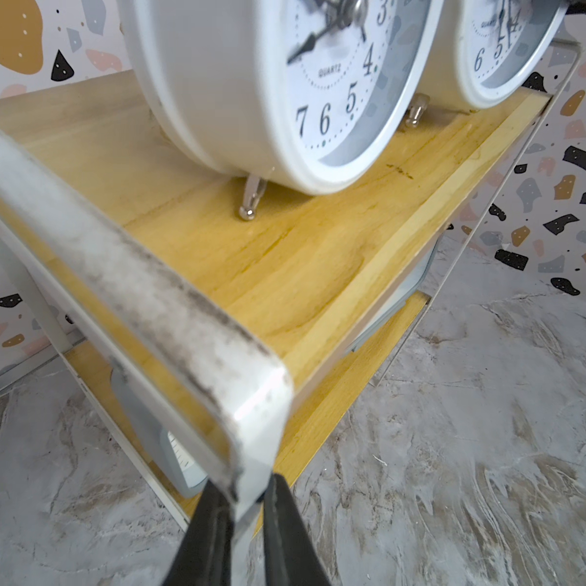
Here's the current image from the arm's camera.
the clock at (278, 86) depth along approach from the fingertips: 1.8 cm
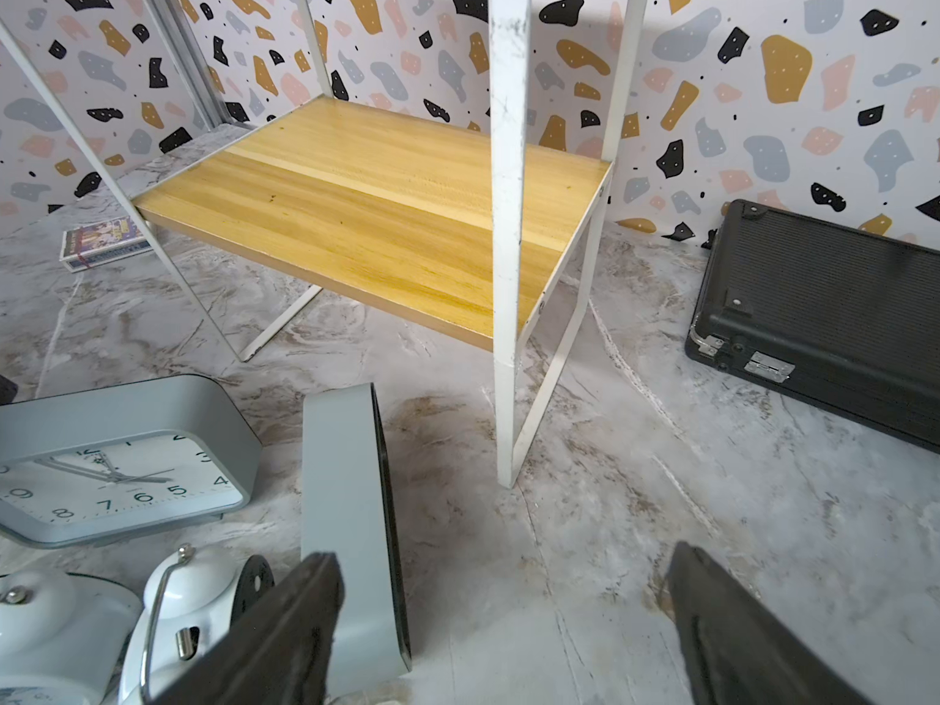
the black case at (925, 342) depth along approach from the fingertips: 24.7 cm
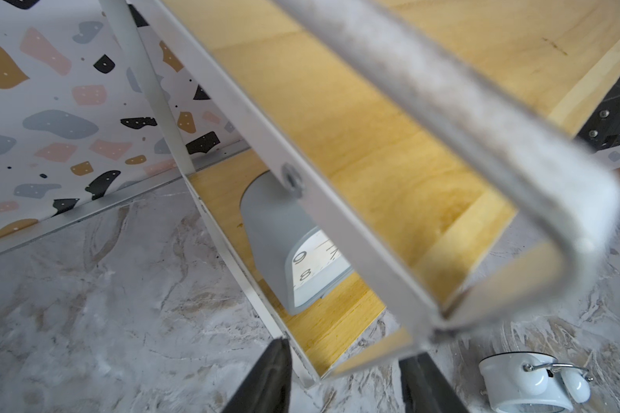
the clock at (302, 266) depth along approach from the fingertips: 5.4 cm
